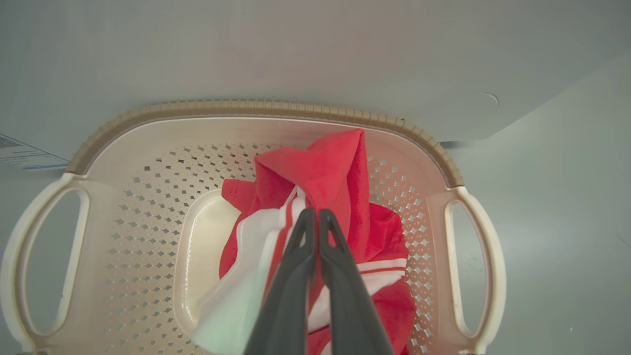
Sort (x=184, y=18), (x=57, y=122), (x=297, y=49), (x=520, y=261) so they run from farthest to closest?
(x=520, y=261) → (x=57, y=122) → (x=297, y=49) → (x=184, y=18)

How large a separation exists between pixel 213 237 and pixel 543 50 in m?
0.32

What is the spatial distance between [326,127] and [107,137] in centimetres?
14.9

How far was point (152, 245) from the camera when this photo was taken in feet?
0.73

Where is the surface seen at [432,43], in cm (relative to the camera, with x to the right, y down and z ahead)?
(7.0, -7.9, 14.5)

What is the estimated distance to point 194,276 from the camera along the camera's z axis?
24.4cm

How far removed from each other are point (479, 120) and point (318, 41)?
0.716 feet

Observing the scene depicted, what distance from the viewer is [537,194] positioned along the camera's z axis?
313 millimetres

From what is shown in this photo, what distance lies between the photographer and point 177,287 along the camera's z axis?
0.787ft

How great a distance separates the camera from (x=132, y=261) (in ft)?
0.66

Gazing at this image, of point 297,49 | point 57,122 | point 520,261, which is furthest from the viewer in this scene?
point 520,261

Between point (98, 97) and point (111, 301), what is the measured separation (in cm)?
14.9

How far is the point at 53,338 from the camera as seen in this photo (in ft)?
0.43

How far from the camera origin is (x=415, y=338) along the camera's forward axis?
0.17 metres

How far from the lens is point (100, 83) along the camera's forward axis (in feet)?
0.47

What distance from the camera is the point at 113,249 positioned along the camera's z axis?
18.3 centimetres

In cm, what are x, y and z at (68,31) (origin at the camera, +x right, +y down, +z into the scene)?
(-11.9, -6.9, 10.9)

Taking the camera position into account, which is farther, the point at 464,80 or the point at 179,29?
the point at 464,80

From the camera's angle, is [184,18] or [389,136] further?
[389,136]

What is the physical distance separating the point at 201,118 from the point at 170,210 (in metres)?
0.12

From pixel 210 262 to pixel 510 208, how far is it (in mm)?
362

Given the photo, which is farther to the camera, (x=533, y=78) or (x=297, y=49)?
(x=533, y=78)

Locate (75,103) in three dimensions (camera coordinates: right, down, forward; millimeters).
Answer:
(-166, -48, 161)
